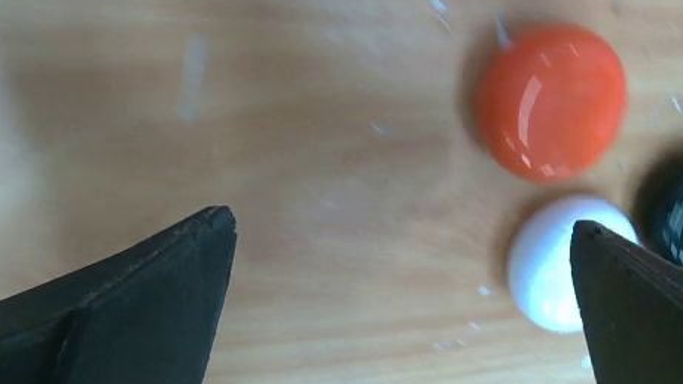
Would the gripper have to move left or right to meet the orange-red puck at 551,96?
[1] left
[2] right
[2] right
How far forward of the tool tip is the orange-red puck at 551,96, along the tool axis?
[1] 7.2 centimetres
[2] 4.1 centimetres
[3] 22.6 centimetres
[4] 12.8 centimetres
[2] 4.1 centimetres
